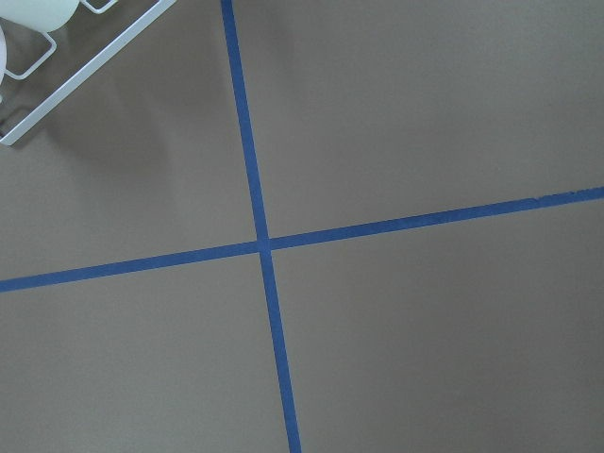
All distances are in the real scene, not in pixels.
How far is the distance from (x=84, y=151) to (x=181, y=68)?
11.5cm

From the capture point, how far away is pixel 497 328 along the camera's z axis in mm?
383

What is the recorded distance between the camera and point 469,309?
38.4 cm

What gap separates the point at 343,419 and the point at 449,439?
0.094m

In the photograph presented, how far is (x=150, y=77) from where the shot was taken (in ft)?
1.294

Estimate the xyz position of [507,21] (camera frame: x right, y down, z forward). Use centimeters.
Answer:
(17.6, -17.9, 37.6)

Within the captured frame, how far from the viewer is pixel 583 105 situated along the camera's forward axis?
1.226ft

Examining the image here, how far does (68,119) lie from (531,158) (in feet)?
1.348

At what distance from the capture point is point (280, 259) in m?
0.387

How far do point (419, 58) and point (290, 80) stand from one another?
11.3 cm

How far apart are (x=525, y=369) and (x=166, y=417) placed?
31.8cm

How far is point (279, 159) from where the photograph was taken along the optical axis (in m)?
0.384

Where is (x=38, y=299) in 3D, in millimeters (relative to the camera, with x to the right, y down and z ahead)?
(-237, 63, 393)

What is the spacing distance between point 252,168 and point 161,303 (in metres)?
0.144

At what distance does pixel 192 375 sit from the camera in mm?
388

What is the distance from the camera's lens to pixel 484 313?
1.257ft

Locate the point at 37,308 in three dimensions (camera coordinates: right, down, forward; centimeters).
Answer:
(-23.8, 7.1, 39.3)

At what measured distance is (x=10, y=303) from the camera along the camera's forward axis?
396 millimetres
